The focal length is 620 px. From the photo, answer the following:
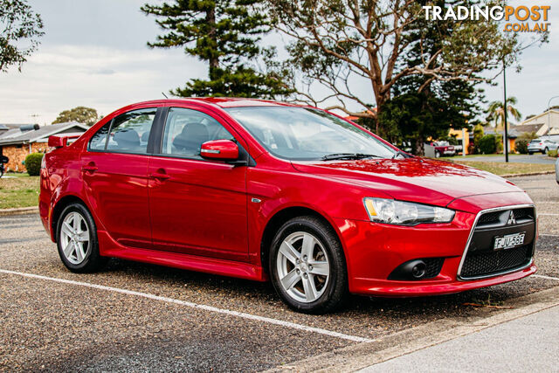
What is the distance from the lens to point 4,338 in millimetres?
4207

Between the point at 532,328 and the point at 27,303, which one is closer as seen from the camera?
the point at 532,328

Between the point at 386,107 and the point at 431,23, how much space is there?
5.81 m

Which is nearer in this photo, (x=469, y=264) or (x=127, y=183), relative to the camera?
(x=469, y=264)

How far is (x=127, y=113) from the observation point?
20.6ft

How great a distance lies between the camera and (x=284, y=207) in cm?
463

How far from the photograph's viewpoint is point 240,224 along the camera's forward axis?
4941mm

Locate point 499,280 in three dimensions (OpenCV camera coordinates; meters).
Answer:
(1.58, 0.68, 4.44)

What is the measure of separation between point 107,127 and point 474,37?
2750cm

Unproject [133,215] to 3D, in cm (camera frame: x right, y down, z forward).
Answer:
(-137, 27, 580)

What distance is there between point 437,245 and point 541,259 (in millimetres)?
2927

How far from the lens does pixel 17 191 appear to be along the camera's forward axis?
21547 mm

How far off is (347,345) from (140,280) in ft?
9.40

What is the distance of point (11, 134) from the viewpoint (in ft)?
233

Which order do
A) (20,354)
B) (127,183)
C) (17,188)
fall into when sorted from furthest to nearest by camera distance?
(17,188)
(127,183)
(20,354)

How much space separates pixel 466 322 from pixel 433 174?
113 centimetres

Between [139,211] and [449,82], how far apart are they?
42876 mm

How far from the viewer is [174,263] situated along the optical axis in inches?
216

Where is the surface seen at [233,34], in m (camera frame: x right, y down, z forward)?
(-2.77, -9.17, 37.34)

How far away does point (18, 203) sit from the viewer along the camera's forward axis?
55.5 ft

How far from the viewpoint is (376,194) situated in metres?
4.21

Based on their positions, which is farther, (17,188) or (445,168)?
(17,188)

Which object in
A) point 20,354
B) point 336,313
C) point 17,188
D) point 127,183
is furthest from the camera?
point 17,188
